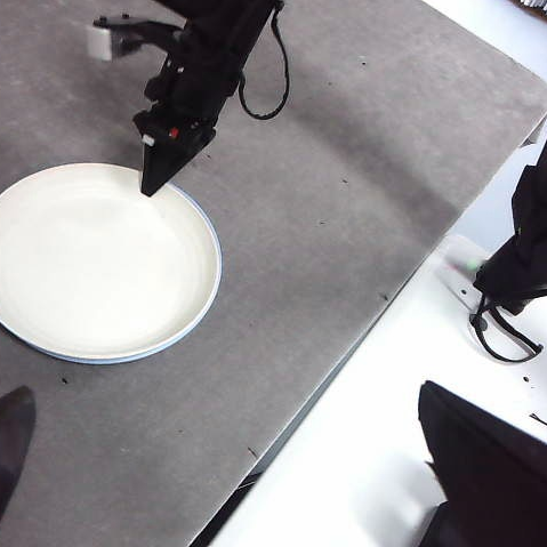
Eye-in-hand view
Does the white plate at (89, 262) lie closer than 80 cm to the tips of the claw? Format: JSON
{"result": true}

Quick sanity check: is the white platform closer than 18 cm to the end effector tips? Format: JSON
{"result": false}

